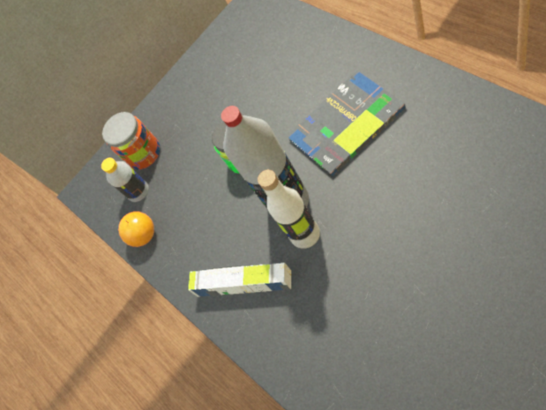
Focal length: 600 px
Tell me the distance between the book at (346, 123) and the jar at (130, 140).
Straight line: 0.46 meters.
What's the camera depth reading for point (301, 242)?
Estimated at 1.13 meters.
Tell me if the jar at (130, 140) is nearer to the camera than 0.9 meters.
no
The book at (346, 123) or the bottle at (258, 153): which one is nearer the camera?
The bottle is the nearer one.
